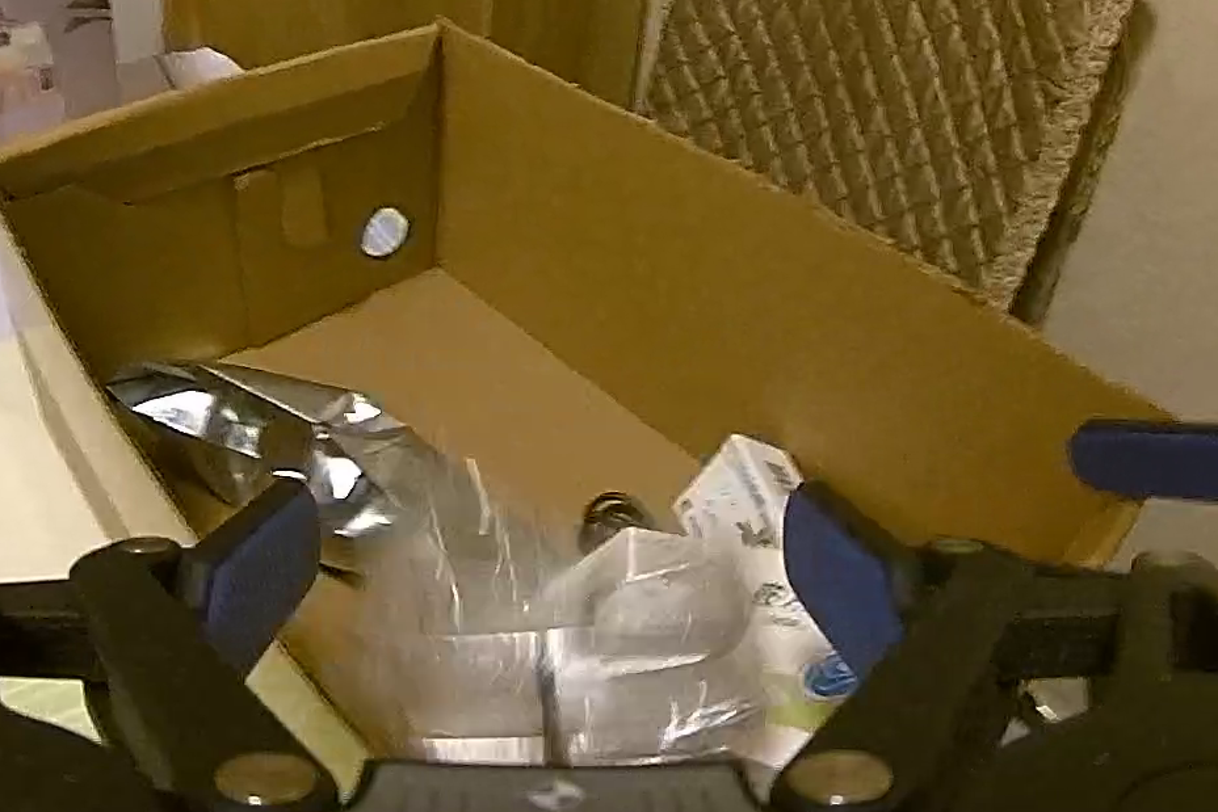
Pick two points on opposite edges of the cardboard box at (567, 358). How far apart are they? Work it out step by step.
True size ≈ 16.4 cm
Endpoints: (563, 521), (574, 88)
Size in the image = √((574 - 563)² + (521 - 88)²) = 433 px
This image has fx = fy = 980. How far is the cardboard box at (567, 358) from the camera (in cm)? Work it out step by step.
Distance from the camera = focal length × true size / size in the image = 980 × 16.4 / 433 = 37.1 cm
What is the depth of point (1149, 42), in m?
0.605
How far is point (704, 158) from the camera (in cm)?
33.0
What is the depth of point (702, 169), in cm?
33.2
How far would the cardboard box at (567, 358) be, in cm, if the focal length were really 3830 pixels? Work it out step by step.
Distance from the camera = focal length × true size / size in the image = 3830 × 16.4 / 433 = 145.1 cm
